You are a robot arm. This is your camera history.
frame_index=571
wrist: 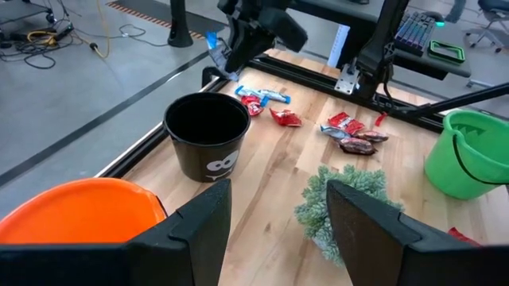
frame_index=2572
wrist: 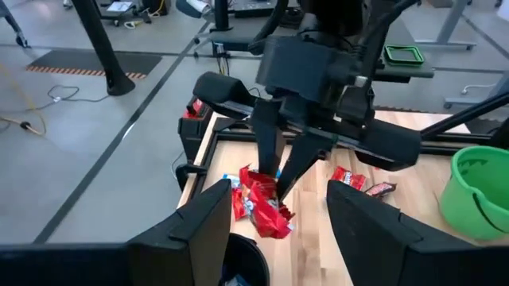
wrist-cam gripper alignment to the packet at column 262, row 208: 6 mm to the left; 57 mm down
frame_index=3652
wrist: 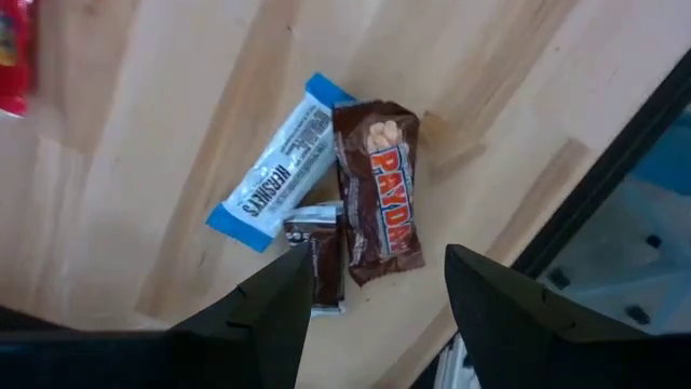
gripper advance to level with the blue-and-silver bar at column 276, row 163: 67 mm
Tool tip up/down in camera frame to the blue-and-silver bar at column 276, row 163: up
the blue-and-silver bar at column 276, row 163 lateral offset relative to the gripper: 45 mm to the left
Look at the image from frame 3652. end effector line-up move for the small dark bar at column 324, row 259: 23 mm to the left; 38 mm down
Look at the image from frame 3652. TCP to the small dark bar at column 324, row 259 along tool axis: 65 mm
